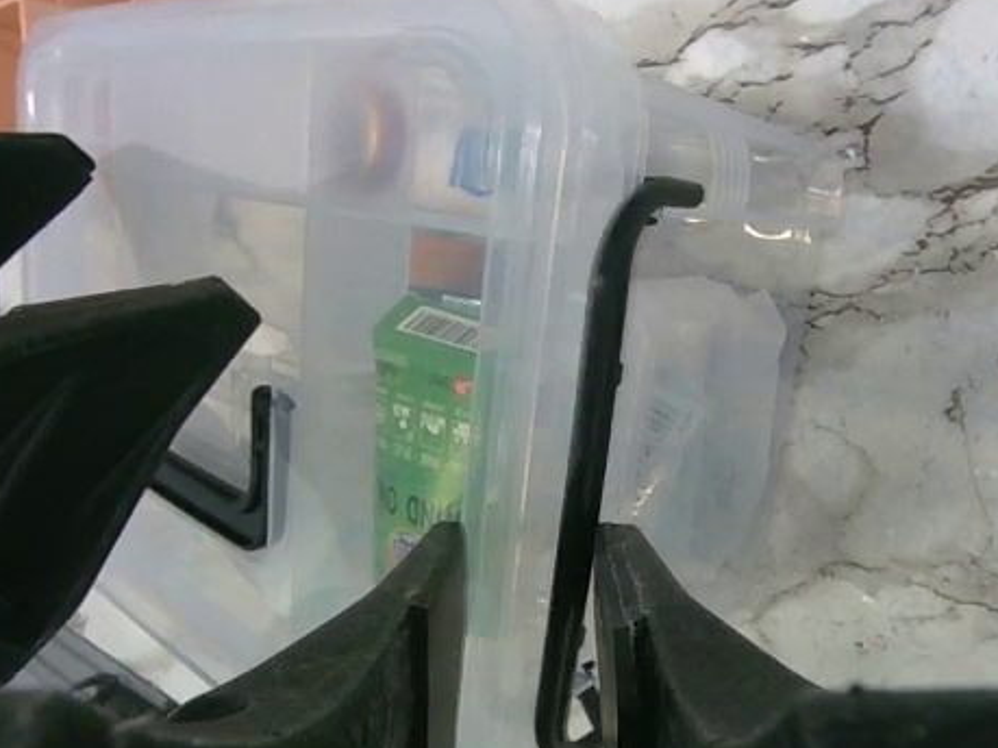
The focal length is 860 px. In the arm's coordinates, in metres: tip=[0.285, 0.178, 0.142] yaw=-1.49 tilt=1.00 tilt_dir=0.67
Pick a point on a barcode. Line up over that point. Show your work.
Barcode: pixel (459, 331)
Where the gripper would land: (554, 531)
Error right in the picture ≈ -0.016 m
Error up in the picture ≈ 0.036 m
Picture right, in the arm's axes = (cos(yaw), sin(yaw)) = (cos(-1.49), sin(-1.49)) = (0.081, -0.997)
Picture up, in the arm's axes = (-sin(yaw), cos(yaw)) = (0.997, 0.081)
Move = error right × picture right + error up × picture up = -0.016 × (0.081, -0.997) + 0.036 × (0.997, 0.081) = (0.035, 0.019) m
Target = tip + move = (0.285, 0.178) + (0.035, 0.019) = (0.320, 0.197) m
Distance to move = √(0.035² + 0.019²) = 0.040 m
Lined up before moving (within 0.02 m)? 0.040 ≥ 0.02, so no
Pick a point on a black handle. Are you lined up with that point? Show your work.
Black handle: pixel (235, 514)
Where the gripper would land: (554, 531)
Error right in the picture ≈ -0.088 m
Error up in the picture ≈ -0.006 m
Picture right, in the arm's axes = (cos(yaw), sin(yaw)) = (cos(-1.49), sin(-1.49)) = (0.081, -0.997)
Picture up, in the arm's axes = (-sin(yaw), cos(yaw)) = (0.997, 0.081)
Move = error right × picture right + error up × picture up = -0.088 × (0.081, -0.997) + (-0.006) × (0.997, 0.081) = (-0.013, 0.087) m
Target = tip + move = (0.285, 0.178) + (-0.013, 0.087) = (0.272, 0.265) m
Distance to move = √((-0.013)² + 0.087²) = 0.088 m
Lined up (within 0.02 m)? 0.088 ≥ 0.02, so no
